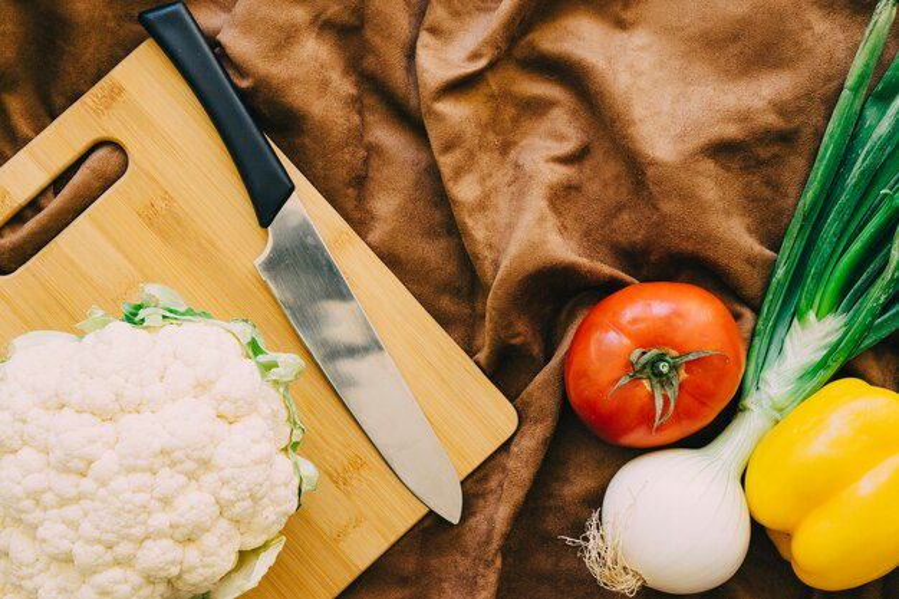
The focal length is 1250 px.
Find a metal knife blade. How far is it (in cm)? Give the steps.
Location: (356, 358)
Edge pixels: (273, 223), (457, 522)
Size in pixels = sqrt((457 - 273)**2 + (522 - 223)**2) = 351 px
Real size ~ 17.2 cm
Depth = focal length * real size / size in pixels = 1250 * 17.2 / 351 = 61.3 cm
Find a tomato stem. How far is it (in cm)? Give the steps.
Location: (659, 377)
Edge pixels: (652, 431), (701, 349)
Size in pixels = sqrt((701 - 652)**2 + (431 - 349)**2) = 96 px
Real size ~ 4.5 cm
Depth = focal length * real size / size in pixels = 1250 * 4.5 / 96 = 58.6 cm
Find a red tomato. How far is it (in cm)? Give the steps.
Location: (652, 359)
Edge pixels: (572, 405), (734, 322)
Size in pixels = sqrt((734 - 572)**2 + (405 - 322)**2) = 182 px
Real size ~ 8.7 cm
Depth = focal length * real size / size in pixels = 1250 * 8.7 / 182 = 59.8 cm
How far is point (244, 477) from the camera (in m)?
0.56
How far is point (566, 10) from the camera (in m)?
0.65
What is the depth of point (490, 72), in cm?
65.2
